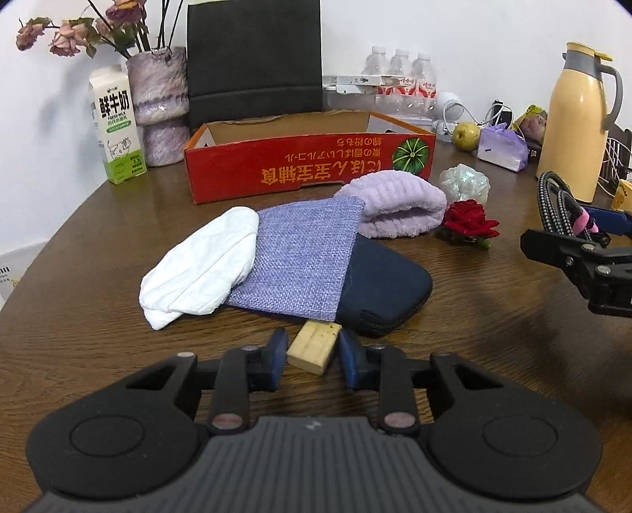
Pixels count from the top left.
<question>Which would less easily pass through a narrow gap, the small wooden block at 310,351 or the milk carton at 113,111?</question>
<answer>The milk carton.</answer>
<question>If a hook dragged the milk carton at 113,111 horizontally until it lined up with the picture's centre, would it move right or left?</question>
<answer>Right.</answer>
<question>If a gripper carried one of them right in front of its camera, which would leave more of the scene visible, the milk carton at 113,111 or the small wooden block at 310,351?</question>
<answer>The small wooden block.</answer>
